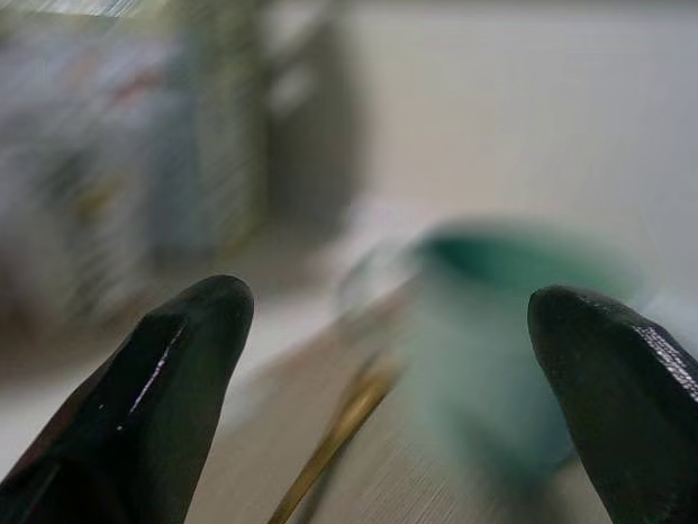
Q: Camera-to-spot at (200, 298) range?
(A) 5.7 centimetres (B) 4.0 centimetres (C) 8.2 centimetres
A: (C) 8.2 centimetres
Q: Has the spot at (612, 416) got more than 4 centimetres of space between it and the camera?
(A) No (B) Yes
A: (B) Yes
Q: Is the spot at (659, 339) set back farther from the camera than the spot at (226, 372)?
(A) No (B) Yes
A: (A) No
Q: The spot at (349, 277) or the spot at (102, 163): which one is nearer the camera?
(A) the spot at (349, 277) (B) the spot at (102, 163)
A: (B) the spot at (102, 163)
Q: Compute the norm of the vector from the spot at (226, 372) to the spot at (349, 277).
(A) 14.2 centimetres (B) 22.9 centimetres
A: (B) 22.9 centimetres
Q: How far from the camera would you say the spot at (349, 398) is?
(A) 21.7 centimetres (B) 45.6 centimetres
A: (A) 21.7 centimetres
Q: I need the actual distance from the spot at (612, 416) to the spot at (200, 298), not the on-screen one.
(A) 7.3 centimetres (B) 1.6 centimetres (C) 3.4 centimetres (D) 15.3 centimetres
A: (A) 7.3 centimetres
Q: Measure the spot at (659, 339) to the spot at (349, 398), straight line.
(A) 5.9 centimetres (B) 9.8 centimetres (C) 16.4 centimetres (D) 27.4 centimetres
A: (C) 16.4 centimetres
